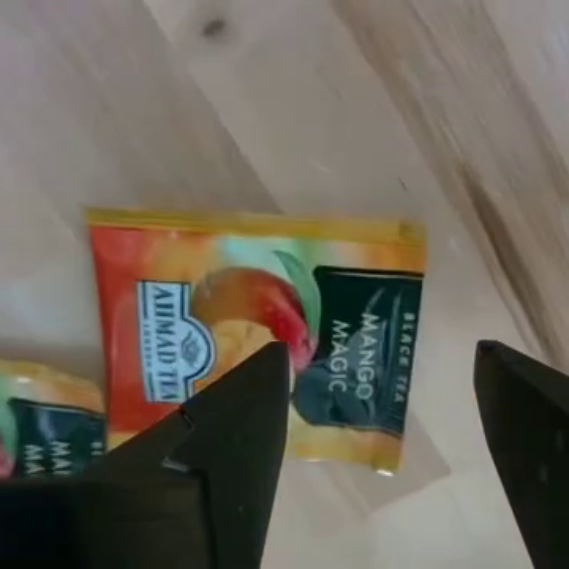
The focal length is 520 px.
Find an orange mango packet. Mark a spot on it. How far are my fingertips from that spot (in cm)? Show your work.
Where the fingertips would meet: pixel (393, 369), depth ≈ 10.9 cm
Orange mango packet: pixel (217, 283), depth ≈ 11.7 cm
Forward = object depth - fingertip depth = 11.7 - 10.9 = 0.8 cm
Right of the fingertips ≈ -3.9 cm
Down from the fingertips ≈ -1.8 cm
Distance = √(forward² + right² + down²) = √(0.8² + (-3.9)² + (-1.8)²) = 4.4 cm
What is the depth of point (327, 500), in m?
0.140
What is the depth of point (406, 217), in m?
0.115
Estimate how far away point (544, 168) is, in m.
0.111
